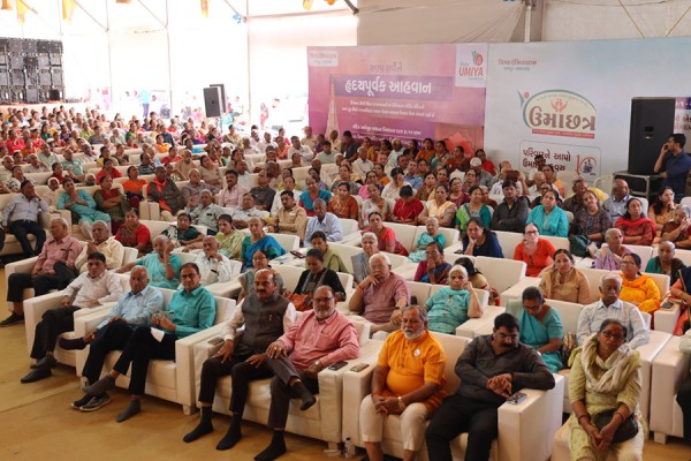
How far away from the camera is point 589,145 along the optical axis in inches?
436

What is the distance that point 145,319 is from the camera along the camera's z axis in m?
6.02

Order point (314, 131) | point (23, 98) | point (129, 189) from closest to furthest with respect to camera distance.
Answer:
1. point (129, 189)
2. point (314, 131)
3. point (23, 98)

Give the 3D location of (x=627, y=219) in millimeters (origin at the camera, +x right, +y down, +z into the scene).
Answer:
(2697, -105, 7992)

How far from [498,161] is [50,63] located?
16.9 m

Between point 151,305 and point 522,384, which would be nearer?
point 522,384

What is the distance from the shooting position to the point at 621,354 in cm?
425

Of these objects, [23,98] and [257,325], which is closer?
[257,325]

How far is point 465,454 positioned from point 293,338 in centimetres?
152

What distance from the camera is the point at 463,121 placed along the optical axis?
12.7 m

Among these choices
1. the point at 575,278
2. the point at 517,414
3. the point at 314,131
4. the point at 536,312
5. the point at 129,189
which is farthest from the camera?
the point at 314,131

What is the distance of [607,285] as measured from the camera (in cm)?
526

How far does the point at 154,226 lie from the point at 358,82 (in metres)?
6.46

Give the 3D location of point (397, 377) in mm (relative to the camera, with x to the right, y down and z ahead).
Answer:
(303, 850, 4828)

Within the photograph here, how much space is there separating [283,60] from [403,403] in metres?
13.7

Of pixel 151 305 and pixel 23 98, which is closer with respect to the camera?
pixel 151 305

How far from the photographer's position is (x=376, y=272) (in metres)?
6.08

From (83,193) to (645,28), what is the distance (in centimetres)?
755

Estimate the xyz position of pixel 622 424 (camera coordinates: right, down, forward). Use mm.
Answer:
(1381, 968, 4160)

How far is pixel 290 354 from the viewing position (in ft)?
17.7

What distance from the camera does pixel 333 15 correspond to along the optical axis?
1602 centimetres

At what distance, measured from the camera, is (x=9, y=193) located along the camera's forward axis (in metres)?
10.7

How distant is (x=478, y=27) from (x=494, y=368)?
9.15 meters
